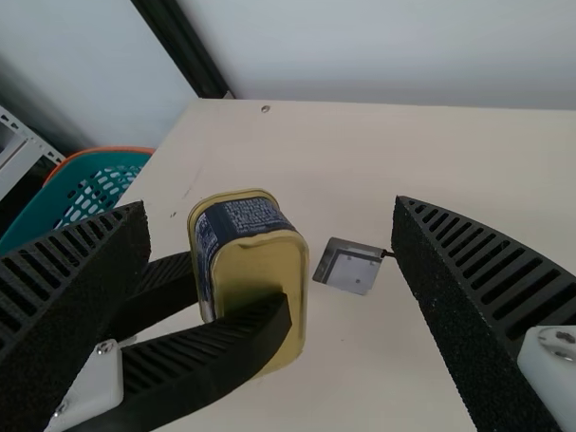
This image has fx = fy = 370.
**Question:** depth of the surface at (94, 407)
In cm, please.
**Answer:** 12.9 centimeters.

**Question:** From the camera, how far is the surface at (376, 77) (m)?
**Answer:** 0.503 meters.

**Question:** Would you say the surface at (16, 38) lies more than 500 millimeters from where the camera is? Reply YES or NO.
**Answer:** YES.

